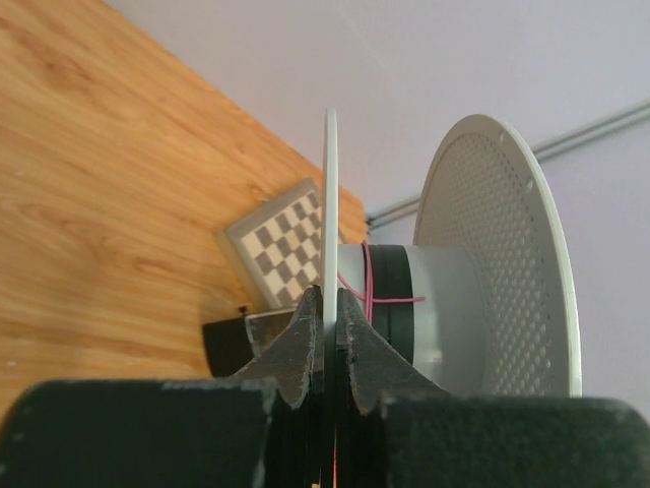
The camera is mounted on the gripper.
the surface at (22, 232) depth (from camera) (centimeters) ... 39.5
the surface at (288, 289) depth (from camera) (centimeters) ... 65.1
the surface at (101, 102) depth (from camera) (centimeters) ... 51.5
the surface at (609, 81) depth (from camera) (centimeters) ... 75.7
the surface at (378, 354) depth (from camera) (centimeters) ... 9.1
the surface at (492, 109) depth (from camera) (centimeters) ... 80.1
